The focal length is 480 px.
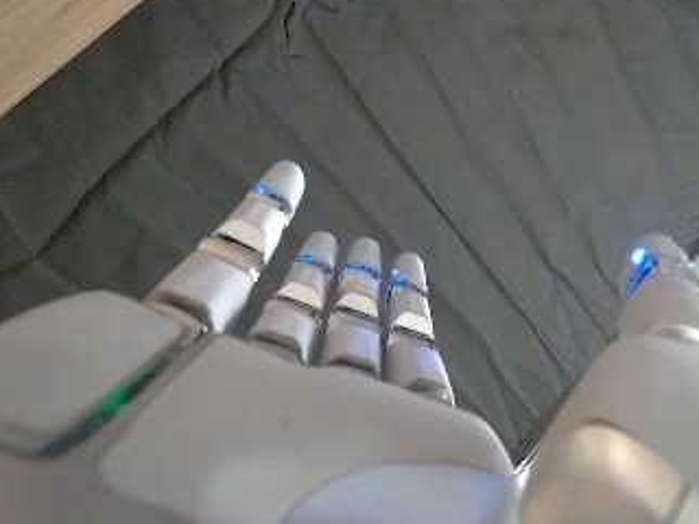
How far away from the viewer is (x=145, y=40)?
57.6 cm

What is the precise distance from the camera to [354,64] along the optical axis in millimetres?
648

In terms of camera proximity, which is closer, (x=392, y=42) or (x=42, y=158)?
(x=42, y=158)

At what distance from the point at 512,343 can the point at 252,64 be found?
1.852 feet

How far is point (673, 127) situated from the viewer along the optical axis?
0.786 meters

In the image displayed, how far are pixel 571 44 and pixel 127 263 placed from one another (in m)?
0.694

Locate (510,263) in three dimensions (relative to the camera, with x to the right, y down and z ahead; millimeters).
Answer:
(272, 2, 776)

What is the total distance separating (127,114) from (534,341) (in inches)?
26.45

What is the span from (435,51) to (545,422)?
631 mm

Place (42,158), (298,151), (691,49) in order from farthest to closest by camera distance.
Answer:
(691,49), (298,151), (42,158)

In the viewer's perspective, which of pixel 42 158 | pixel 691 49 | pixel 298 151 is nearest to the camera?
pixel 42 158

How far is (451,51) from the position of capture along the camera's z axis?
2.237 feet

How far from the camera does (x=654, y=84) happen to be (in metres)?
0.762

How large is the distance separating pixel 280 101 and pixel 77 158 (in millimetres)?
223

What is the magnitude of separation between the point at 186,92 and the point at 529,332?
2.026 ft

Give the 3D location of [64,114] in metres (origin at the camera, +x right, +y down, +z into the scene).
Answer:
(-0.287, -0.143, 0.571)

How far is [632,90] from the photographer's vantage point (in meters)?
0.758

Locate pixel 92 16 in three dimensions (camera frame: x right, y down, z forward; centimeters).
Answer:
(-20.4, -18.8, 44.5)

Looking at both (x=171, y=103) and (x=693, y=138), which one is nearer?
(x=171, y=103)

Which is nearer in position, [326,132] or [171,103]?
[171,103]

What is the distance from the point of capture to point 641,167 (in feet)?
2.589

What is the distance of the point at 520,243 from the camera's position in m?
0.776

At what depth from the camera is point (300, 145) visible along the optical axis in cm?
65.1
